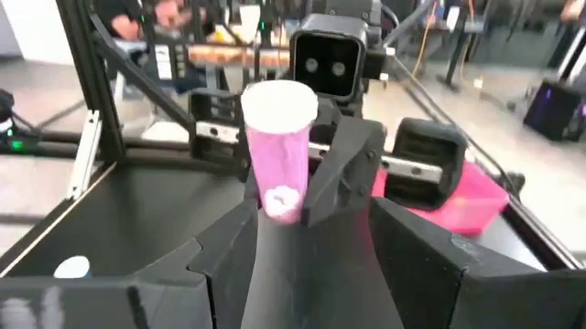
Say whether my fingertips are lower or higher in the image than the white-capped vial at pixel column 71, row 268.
higher
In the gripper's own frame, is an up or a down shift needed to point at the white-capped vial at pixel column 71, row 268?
down
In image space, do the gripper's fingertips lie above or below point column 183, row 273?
above
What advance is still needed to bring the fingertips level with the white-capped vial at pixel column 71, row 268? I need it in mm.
roughly 143 millimetres
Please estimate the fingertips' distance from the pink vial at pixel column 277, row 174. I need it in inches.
roughly 0.9 inches
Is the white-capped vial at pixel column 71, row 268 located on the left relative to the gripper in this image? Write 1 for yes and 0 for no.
1
